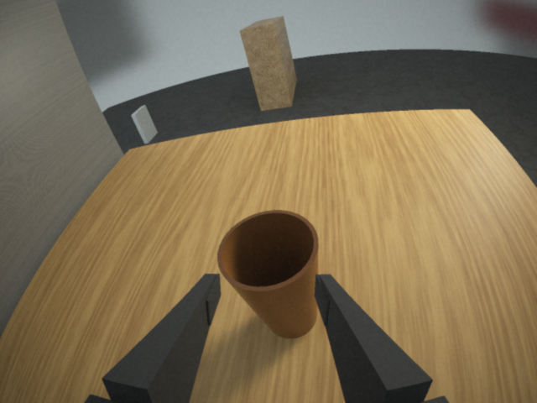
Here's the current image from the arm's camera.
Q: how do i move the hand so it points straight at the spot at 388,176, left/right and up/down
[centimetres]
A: right: 16.8, up: 4.5
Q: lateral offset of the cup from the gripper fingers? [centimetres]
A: right: 0.4
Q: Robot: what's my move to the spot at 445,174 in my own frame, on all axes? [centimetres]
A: right: 25.1, up: 5.3, forward: 20.7
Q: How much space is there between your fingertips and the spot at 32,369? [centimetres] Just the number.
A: 37.4
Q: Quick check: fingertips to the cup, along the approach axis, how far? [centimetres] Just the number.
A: 8.9
